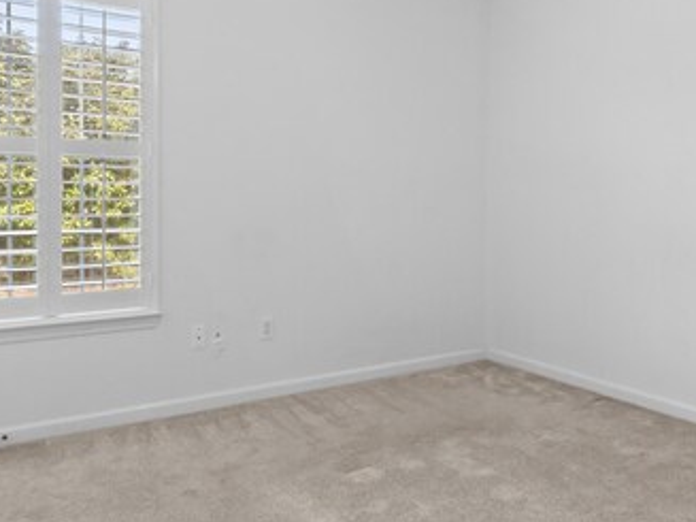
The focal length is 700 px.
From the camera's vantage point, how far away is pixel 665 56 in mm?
3497

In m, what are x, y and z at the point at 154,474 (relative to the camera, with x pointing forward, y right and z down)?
(2.98, -0.76, 0.84)

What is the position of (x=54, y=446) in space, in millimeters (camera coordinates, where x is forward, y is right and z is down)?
(3295, -1272, 798)

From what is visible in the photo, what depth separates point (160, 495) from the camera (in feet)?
9.10

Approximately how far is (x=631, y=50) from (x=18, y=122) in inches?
121

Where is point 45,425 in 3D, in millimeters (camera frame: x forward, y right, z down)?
(3393, -1350, 727)

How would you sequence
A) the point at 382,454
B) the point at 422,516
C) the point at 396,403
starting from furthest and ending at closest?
the point at 396,403, the point at 382,454, the point at 422,516

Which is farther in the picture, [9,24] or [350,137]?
[350,137]

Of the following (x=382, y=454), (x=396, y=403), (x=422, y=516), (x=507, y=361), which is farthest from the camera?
(x=507, y=361)

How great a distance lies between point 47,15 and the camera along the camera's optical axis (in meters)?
3.24

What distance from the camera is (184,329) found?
12.2ft

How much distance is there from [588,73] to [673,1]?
2.10 ft

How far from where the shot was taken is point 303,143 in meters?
4.00

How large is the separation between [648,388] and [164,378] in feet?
8.25

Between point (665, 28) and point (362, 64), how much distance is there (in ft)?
5.63

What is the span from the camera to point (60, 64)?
3285mm

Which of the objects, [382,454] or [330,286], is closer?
[382,454]

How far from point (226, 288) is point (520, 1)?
259 cm

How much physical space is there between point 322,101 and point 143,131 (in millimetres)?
1041

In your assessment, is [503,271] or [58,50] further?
[503,271]

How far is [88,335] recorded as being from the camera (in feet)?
11.4

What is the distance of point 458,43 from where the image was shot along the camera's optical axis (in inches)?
179

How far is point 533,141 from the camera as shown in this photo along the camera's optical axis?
4352mm
